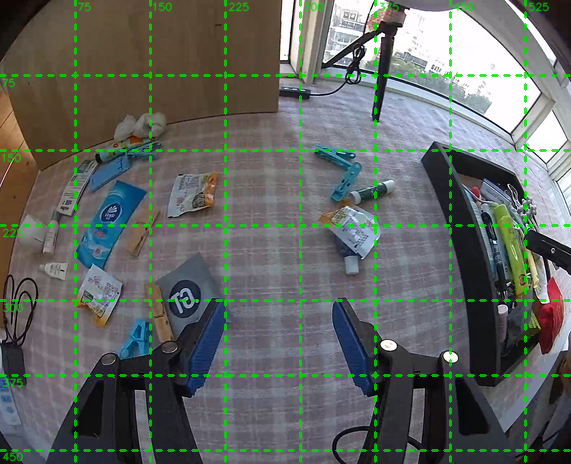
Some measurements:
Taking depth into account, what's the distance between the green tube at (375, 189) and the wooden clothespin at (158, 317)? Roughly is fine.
Around 27 centimetres.
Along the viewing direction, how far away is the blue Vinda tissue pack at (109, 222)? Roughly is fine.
Around 22 centimetres.
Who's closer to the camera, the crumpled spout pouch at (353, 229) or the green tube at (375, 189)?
The crumpled spout pouch.
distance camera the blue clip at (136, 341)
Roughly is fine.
Around 16 centimetres.
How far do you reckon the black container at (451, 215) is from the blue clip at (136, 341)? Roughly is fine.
Around 39 centimetres.
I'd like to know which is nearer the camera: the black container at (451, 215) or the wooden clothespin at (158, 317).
The wooden clothespin.
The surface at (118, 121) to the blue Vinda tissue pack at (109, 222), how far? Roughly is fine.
Around 19 centimetres.
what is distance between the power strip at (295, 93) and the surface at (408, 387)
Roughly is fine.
Around 40 centimetres.
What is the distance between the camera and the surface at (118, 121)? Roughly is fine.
Around 26 centimetres.
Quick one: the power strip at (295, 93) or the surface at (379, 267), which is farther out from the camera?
The power strip at (295, 93).
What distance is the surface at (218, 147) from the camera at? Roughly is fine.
Around 27 centimetres.
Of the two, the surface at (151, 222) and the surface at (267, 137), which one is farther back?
The surface at (267, 137).
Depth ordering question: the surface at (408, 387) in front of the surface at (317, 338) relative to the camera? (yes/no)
Yes.
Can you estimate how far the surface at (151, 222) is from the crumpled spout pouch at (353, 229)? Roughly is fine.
Around 22 centimetres.
